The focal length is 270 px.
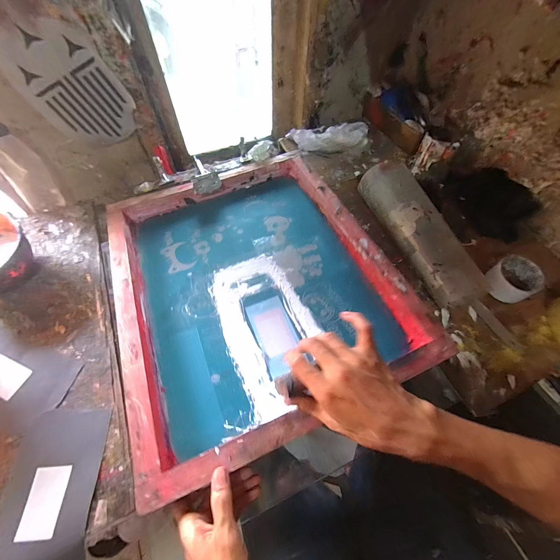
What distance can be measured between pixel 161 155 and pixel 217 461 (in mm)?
659

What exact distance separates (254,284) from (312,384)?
25.9 cm

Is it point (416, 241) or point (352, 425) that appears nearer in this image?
point (352, 425)

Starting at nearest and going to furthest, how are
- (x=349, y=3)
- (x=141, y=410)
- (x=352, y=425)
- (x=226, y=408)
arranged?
(x=352, y=425) → (x=141, y=410) → (x=226, y=408) → (x=349, y=3)

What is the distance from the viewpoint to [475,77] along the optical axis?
0.623 metres

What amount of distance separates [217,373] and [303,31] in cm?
76.6

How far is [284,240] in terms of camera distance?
0.558 meters

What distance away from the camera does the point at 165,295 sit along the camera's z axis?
0.492m

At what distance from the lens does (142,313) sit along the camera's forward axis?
462mm

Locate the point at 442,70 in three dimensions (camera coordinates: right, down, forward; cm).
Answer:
(40.8, -52.6, 68.4)

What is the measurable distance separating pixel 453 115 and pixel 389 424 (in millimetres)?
788

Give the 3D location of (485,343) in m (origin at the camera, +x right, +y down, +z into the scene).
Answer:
(0.369, 0.114, 0.488)

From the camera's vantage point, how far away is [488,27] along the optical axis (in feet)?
1.879

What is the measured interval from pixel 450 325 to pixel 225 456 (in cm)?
44.4

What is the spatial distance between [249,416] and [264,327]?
0.137 metres

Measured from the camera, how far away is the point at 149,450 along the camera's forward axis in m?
0.326

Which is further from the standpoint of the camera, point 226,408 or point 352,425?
point 226,408

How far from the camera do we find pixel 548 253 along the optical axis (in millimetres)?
579

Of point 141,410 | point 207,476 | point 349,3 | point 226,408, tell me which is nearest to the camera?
point 207,476

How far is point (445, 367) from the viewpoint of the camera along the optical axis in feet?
1.551

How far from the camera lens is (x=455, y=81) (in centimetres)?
66.4

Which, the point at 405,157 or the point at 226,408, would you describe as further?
the point at 405,157

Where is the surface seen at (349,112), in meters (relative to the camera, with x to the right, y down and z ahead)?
(0.214, -0.515, 0.838)
